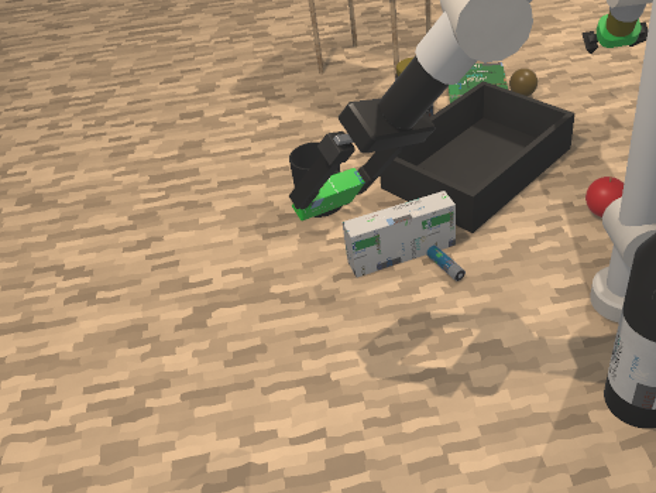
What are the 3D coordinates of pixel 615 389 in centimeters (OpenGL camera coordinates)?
(34.3, -17.0, -81.2)

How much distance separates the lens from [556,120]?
123.2cm

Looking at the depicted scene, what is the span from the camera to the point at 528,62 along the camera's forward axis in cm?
150.8

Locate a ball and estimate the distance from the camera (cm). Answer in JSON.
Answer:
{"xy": [524, 82], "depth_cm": 136.4}

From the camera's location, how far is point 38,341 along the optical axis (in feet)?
3.481

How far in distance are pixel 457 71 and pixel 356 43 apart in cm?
105.9

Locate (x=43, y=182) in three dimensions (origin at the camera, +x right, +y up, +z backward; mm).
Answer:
(-531, 120, -1371)

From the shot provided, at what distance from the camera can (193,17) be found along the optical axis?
1.878 meters

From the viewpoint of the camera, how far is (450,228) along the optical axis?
1073 mm

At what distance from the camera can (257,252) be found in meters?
1.148

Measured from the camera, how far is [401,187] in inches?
46.77

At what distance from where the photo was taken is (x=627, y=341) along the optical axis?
0.755 meters

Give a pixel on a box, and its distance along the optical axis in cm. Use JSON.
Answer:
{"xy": [399, 233], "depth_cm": 104.6}

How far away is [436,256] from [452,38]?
49.2cm
